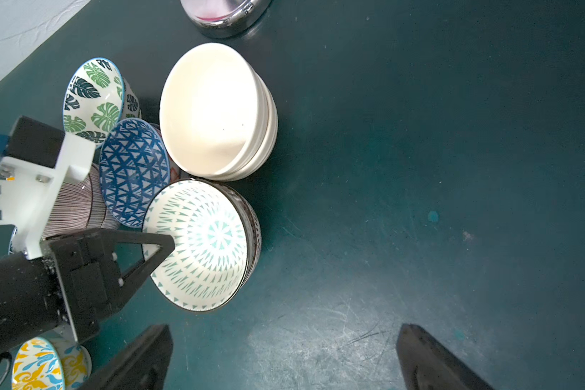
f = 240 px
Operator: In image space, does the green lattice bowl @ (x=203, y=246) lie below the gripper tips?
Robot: No
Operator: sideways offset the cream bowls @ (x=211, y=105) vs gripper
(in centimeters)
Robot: Left 7.7 cm
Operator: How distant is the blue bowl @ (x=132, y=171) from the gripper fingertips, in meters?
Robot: 0.317 m
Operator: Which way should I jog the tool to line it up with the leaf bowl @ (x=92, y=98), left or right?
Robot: Left
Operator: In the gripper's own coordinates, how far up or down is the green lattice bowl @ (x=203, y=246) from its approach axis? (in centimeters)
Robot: Down 8.2 cm
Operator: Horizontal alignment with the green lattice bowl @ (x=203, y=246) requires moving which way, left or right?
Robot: Left
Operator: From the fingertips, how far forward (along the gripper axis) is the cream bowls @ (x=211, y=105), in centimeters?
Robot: 23.5 cm
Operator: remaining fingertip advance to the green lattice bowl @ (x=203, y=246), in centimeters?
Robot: 17.2 cm
